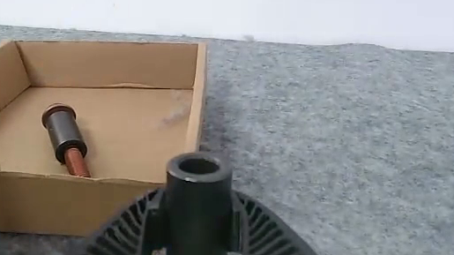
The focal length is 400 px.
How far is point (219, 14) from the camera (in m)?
0.417
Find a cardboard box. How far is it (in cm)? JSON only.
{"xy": [106, 64], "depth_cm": 30.6}
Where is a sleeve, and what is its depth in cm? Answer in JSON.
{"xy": [197, 213], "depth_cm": 11.1}
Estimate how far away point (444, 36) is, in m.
0.402
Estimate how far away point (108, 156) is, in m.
0.245
